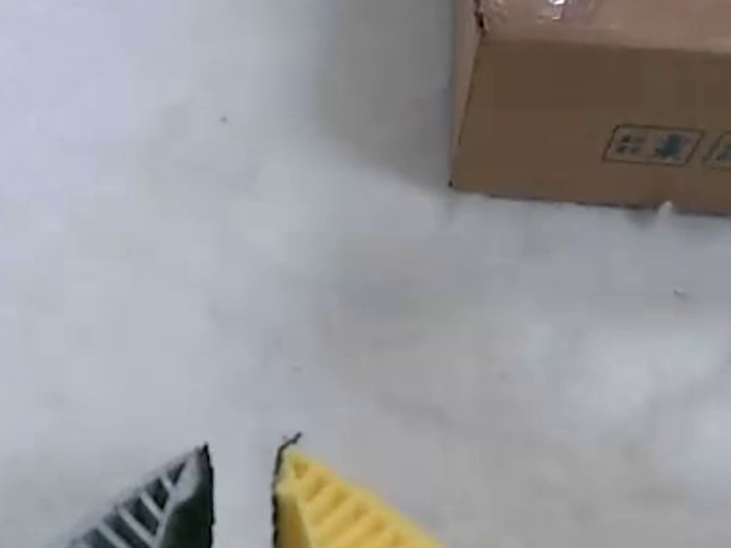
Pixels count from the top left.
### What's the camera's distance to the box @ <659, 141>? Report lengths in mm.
Estimated at 203 millimetres.

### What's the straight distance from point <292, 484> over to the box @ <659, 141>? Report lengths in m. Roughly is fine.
It's about 0.13 metres.

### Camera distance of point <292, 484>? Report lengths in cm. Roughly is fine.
The depth is 12 centimetres.

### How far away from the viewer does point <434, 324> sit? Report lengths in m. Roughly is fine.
Estimated at 0.20 metres.

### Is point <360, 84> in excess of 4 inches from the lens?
Yes

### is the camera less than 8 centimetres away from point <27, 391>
No

